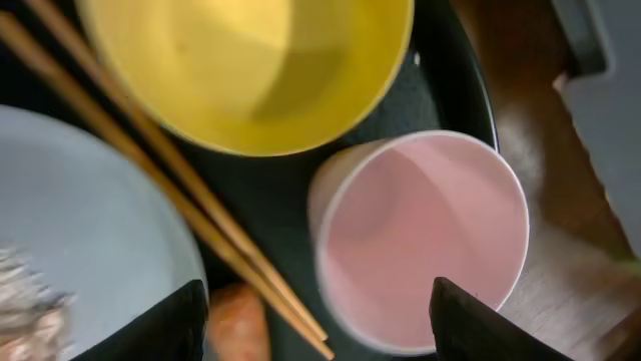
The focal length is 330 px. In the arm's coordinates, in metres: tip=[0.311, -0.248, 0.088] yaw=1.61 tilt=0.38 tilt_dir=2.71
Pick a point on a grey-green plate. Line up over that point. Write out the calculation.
Grey-green plate: at (90, 221)
Spot straight below the gripper: (312, 281)
Gap right in the picture: about -0.101 m
Gap up in the picture: about 0.005 m
Picture right, in the arm's axes = (cos(yaw), sin(yaw)) = (cos(1.61), sin(1.61)) = (-0.039, 0.999)
Picture up, in the arm's axes = (-sin(yaw), cos(yaw)) = (-0.999, -0.039)
Move = gap right * picture right + gap up * picture up = -0.101 * (-0.039, 0.999) + 0.005 * (-0.999, -0.039) = (-0.001, -0.101) m
Target = tip + move = (0.311, -0.248) + (-0.001, -0.101) = (0.310, -0.349) m
Length of the move = sqrt((-0.001)^2 + (-0.101)^2) = 0.101 m
Lined up before the move (within 0.02 m)? 0.101 >= 0.02, so no
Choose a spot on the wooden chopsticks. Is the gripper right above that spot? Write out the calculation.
Wooden chopsticks: at (176, 161)
Spot straight below the gripper: (312, 281)
Gap right in the picture: about -0.059 m
Gap up in the picture: about 0.034 m
Picture right, in the arm's axes = (cos(yaw), sin(yaw)) = (cos(1.61), sin(1.61)) = (-0.039, 0.999)
Picture up, in the arm's axes = (-sin(yaw), cos(yaw)) = (-0.999, -0.039)
Move = gap right * picture right + gap up * picture up = -0.059 * (-0.039, 0.999) + 0.034 * (-0.999, -0.039) = (-0.032, -0.060) m
Target = tip + move = (0.311, -0.248) + (-0.032, -0.060) = (0.279, -0.308) m
Length of the move = sqrt((-0.032)^2 + (-0.060)^2) = 0.068 m
Lined up (within 0.02 m)? 0.068 >= 0.02, so no
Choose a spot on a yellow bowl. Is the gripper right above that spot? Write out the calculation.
Yellow bowl: at (240, 60)
Spot straight below the gripper: (312, 281)
Gap right in the picture: about -0.026 m
Gap up in the picture: about 0.086 m
Picture right, in the arm's axes = (cos(yaw), sin(yaw)) = (cos(1.61), sin(1.61)) = (-0.039, 0.999)
Picture up, in the arm's axes = (-sin(yaw), cos(yaw)) = (-0.999, -0.039)
Move = gap right * picture right + gap up * picture up = -0.026 * (-0.039, 0.999) + 0.086 * (-0.999, -0.039) = (-0.085, -0.029) m
Target = tip + move = (0.311, -0.248) + (-0.085, -0.029) = (0.226, -0.277) m
Length of the move = sqrt((-0.085)^2 + (-0.029)^2) = 0.090 m
Lined up (within 0.02 m)? 0.090 >= 0.02, so no
